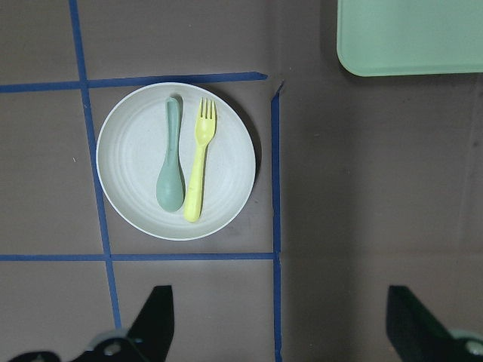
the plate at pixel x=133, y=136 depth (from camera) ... 45.3 cm
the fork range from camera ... 43.6 cm
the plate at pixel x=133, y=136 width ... 20.0 cm
